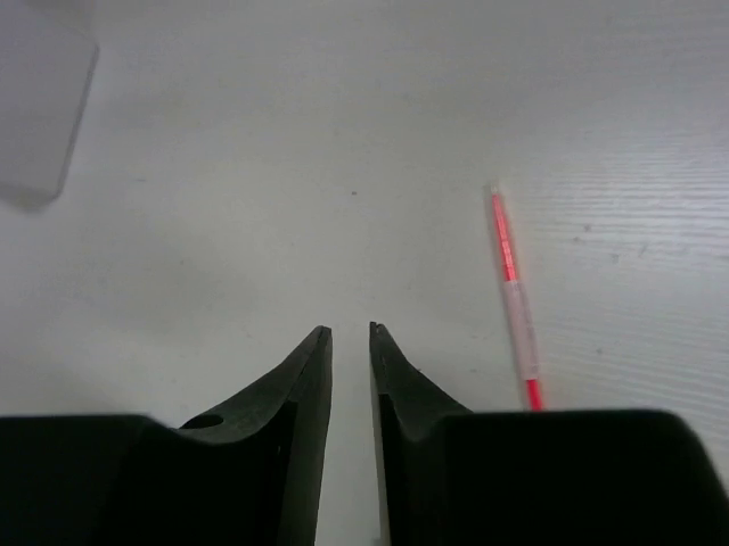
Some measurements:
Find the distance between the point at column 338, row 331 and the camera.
26.6 centimetres
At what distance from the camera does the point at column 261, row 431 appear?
6.6 centimetres
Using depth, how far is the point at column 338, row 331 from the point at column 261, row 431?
20.1 centimetres
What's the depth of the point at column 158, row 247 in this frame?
33.4 centimetres
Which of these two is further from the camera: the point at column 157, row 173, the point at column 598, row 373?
the point at column 157, row 173
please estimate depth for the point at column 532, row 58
22.9 centimetres
